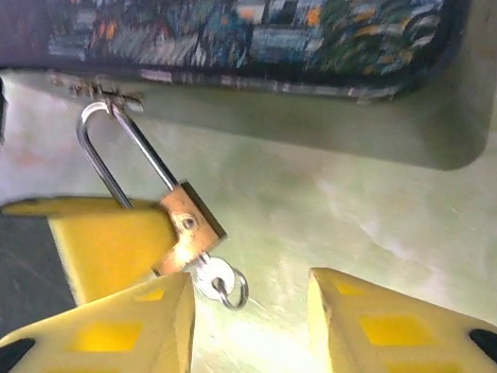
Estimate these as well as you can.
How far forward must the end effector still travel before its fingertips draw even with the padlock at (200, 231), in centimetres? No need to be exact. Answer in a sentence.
The approach depth from the fingertips to the padlock at (200, 231) is about 5 centimetres.
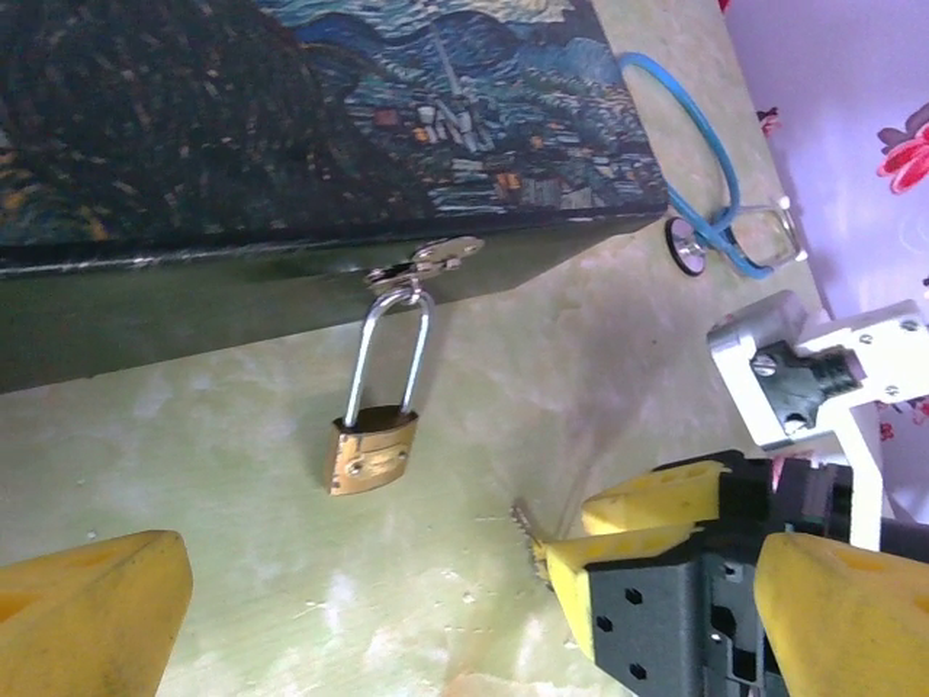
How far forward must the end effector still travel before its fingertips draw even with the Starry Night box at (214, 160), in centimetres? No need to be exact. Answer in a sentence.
The approach depth from the fingertips to the Starry Night box at (214, 160) is about 4 centimetres.
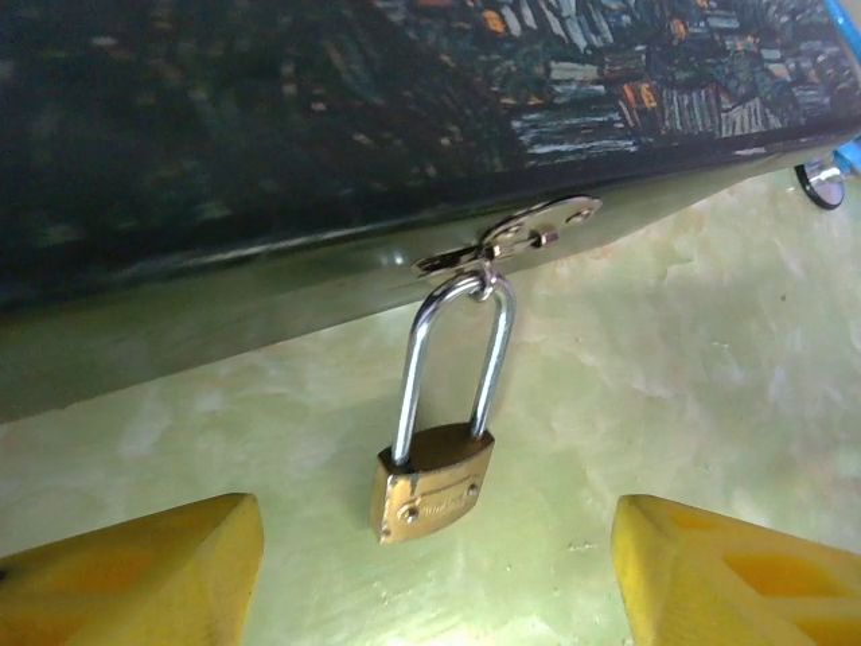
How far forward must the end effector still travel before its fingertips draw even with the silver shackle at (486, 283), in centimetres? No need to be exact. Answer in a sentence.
The approach depth from the fingertips to the silver shackle at (486, 283) is about 2 centimetres.
